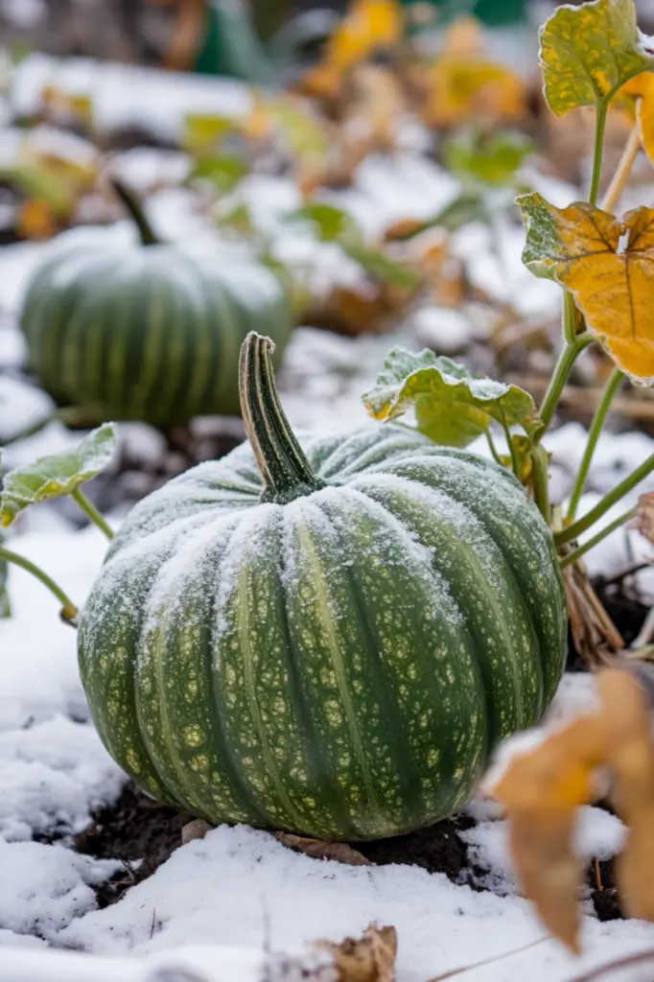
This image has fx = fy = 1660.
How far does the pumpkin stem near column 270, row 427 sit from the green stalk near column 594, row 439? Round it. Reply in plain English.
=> About 18 centimetres.
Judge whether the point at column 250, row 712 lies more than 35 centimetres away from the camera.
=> Yes.
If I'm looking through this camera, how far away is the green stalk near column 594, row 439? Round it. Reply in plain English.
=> Roughly 89 centimetres from the viewpoint.
